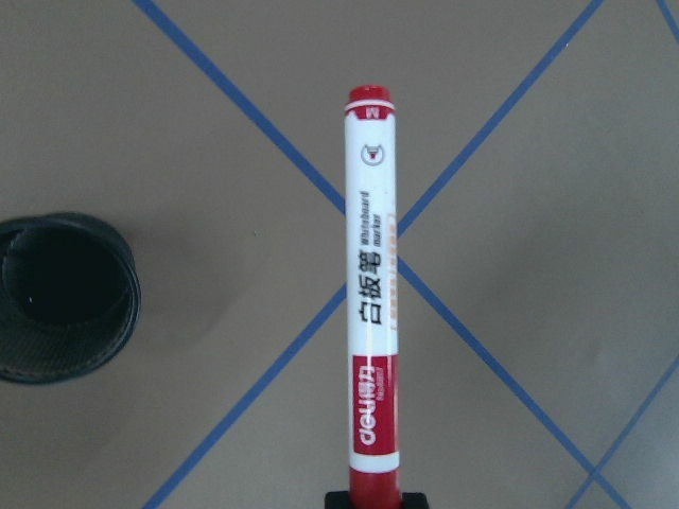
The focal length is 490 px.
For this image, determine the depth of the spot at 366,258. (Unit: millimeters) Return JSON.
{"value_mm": 143}
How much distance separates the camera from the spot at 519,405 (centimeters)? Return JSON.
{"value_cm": 55.0}
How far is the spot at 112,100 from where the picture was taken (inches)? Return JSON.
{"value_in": 12.6}
